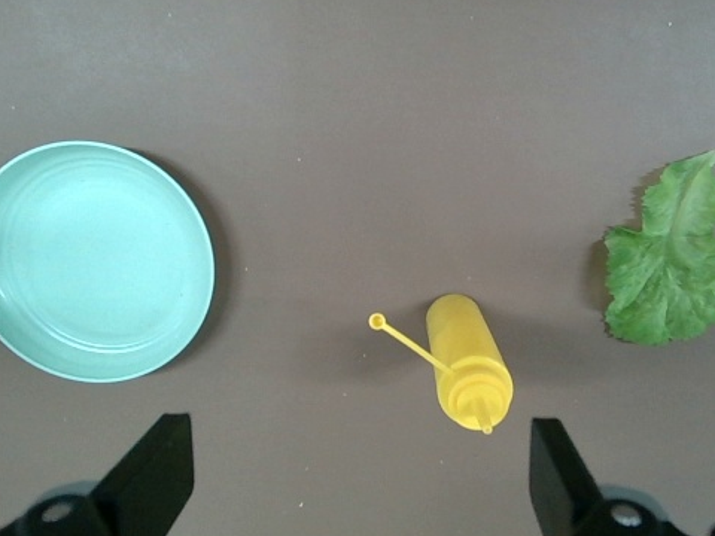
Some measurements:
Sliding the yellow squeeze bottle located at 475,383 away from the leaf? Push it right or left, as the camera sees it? left
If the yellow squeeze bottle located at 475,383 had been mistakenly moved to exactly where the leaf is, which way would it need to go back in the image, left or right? left
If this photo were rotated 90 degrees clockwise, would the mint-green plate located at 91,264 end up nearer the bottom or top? top
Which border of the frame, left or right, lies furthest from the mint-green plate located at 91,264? right
